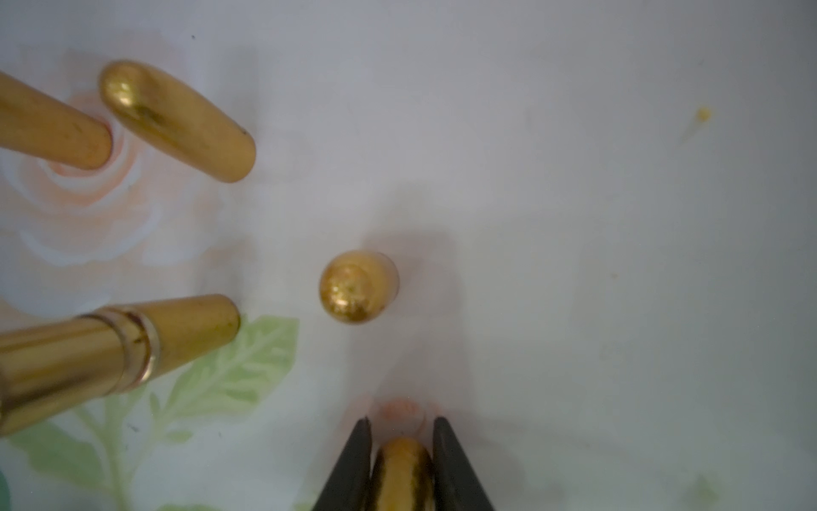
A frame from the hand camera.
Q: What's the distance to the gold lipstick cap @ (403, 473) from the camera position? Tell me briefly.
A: 0.078 m.
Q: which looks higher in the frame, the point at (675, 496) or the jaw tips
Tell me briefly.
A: In the frame, the jaw tips appear higher than the point at (675, 496).
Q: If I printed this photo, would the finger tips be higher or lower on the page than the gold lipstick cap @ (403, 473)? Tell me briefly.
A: The finger tips are higher in the photo.
